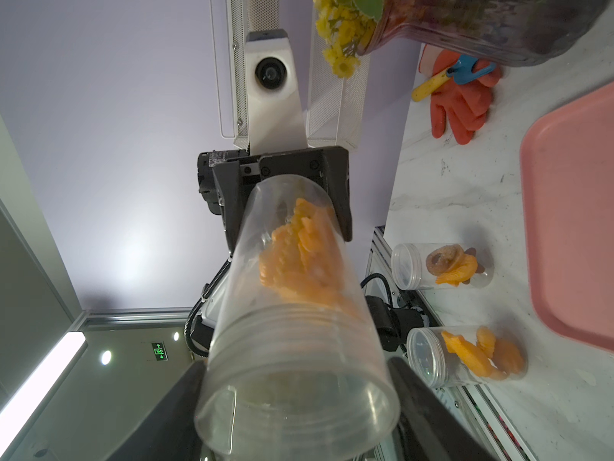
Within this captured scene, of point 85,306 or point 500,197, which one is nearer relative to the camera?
point 500,197

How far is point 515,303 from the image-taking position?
0.349 m

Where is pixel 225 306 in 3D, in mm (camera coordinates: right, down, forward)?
(-31, 26, 96)

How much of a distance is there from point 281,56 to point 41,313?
1519mm

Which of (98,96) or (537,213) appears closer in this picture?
(537,213)

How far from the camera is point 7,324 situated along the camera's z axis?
3.591 feet

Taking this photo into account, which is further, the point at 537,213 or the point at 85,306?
the point at 85,306

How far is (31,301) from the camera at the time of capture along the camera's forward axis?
3.394ft

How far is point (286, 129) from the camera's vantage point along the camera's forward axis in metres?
0.202

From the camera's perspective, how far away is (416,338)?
0.374 m

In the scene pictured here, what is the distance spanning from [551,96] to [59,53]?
847 millimetres

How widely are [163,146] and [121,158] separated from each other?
0.112 meters

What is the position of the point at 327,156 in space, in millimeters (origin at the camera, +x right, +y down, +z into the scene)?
(16, -54, 199)

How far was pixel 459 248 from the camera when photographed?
395mm

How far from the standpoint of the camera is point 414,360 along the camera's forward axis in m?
0.379

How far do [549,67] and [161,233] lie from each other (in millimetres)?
830

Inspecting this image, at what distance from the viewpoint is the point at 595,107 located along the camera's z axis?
256 mm
